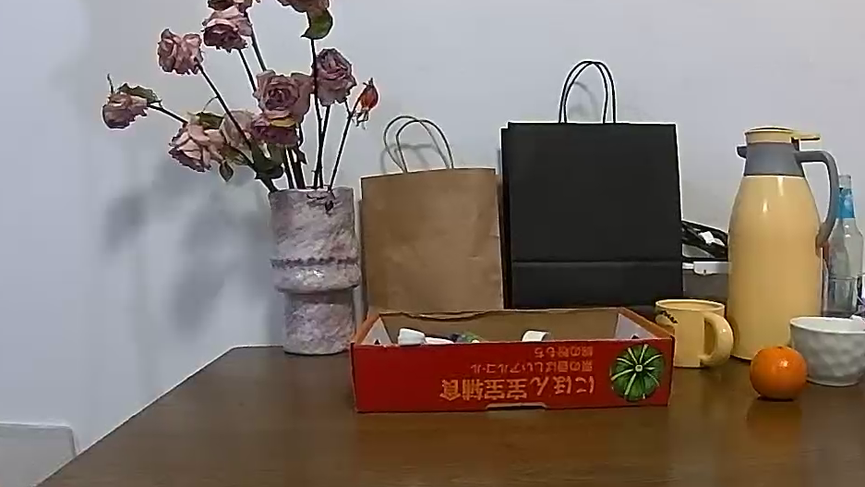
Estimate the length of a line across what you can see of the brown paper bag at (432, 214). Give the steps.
Actual span ≈ 21.0 cm
Endpoints: (361, 217), (498, 213)
Span in the image = √((498 - 361)² + (217 - 213)²) = 137 px
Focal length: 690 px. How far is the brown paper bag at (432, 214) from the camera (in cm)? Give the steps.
Distance = focal length · actual span / span in the image = 690 · 21.0 / 137 = 105.8 cm
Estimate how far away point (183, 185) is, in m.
1.109
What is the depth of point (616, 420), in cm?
63.1
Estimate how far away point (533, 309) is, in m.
0.894
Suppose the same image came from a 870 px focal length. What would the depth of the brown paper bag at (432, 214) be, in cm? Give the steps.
Distance = focal length · actual span / span in the image = 870 · 21.0 / 137 = 133.4 cm
